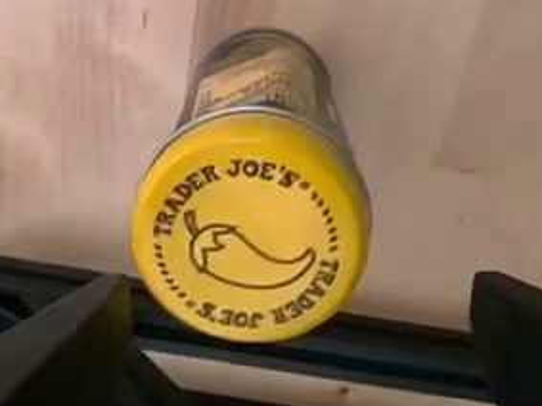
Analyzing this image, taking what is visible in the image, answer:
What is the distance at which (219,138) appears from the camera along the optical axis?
11.8 cm

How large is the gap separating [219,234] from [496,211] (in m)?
0.152

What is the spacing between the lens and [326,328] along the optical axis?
0.252 metres

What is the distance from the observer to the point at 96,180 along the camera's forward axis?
23.6 cm

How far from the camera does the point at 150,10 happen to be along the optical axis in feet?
0.681

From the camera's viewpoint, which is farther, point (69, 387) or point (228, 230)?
point (228, 230)

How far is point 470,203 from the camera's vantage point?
0.789 ft

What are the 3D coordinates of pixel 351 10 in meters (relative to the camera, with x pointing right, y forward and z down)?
(0.026, 0.208, -0.064)

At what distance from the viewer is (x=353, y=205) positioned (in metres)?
0.121

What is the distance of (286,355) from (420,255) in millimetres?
66

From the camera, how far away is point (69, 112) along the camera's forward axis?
0.733 ft

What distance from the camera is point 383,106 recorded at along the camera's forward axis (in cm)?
22.3

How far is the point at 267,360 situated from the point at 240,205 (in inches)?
5.62

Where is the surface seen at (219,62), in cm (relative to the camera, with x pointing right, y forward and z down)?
(-1.7, 19.8, -4.5)

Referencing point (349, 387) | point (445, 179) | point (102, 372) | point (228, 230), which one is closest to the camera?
point (102, 372)

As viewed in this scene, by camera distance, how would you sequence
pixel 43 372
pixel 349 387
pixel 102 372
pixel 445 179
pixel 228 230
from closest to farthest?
pixel 43 372, pixel 102 372, pixel 228 230, pixel 445 179, pixel 349 387

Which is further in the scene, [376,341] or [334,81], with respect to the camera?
[376,341]

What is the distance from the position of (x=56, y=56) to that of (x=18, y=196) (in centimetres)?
6.0

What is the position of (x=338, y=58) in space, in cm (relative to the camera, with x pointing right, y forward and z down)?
(2.3, 21.6, -5.0)

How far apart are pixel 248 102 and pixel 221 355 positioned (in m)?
0.142

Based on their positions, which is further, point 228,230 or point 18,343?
point 228,230

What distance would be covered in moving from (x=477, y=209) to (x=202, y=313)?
5.77 inches

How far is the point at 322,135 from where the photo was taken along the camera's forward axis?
126mm
